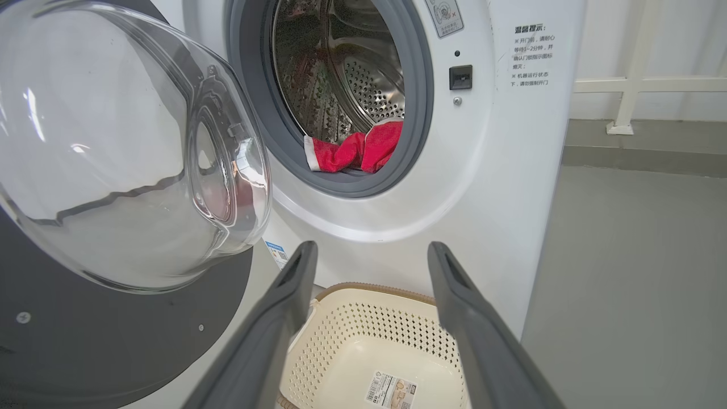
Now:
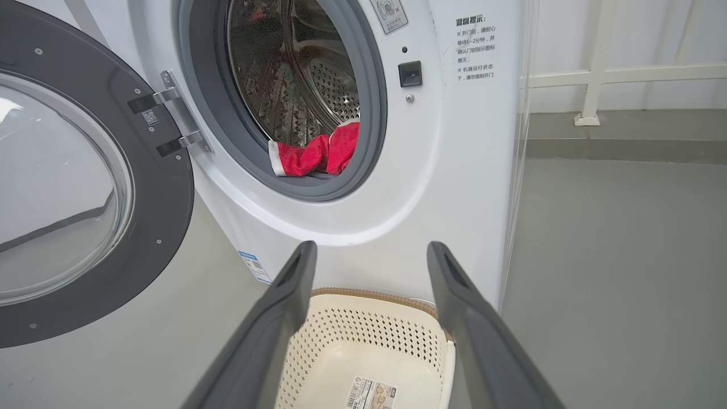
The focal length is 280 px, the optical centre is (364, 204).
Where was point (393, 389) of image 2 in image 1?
[413, 386]
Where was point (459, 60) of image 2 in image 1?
[514, 66]
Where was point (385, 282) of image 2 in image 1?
[412, 280]
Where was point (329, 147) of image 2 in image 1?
[365, 145]
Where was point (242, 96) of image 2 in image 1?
[281, 91]
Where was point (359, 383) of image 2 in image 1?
[380, 378]
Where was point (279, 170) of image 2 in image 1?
[314, 165]
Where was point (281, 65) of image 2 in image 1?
[317, 61]
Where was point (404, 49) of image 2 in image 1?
[457, 52]
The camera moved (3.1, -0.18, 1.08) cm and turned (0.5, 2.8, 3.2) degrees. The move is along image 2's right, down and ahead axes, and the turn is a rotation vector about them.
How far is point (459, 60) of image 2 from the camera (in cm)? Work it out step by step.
In image 1: (514, 66)
Lens distortion: small
Corrected for the turn = (514, 66) rotated by (-0.5, -2.8, -3.2) degrees = (489, 65)
Shift in x = 489 - 459 = 30 px
Pixels from centre = 489 - 364 = 125 px
Depth = (focal length × move right - pixels from centre × move ahead) / shift = (280 × 3.1 - 125 × 1.08) / 30 = (868 - 135) / 30 = 733 / 30 = 24.4 cm
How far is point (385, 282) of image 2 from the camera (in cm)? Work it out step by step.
In image 1: (412, 280)
Lens distortion: small
Corrected for the turn = (412, 280) rotated by (-0.5, -2.8, -3.2) degrees = (402, 280)
Shift in x = 402 - 385 = 17 px
Pixels from centre = 402 - 364 = 38 px
Depth = (focal length × move right - pixels from centre × move ahead) / shift = (280 × 3.1 - 38 × 1.08) / 17 = (868 - 41.04) / 17 = 826.96 / 17 = 48.6 cm
